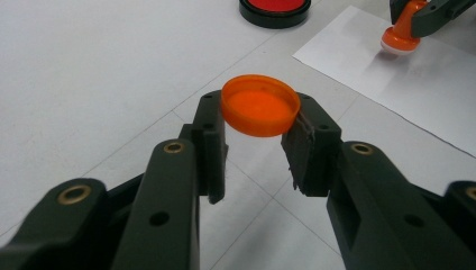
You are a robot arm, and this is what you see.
If the camera's axes are x right, y down, z forward, what are the coordinates of the stamp relative to the camera, in inches? -> (4.8, -2.9, 7.1)
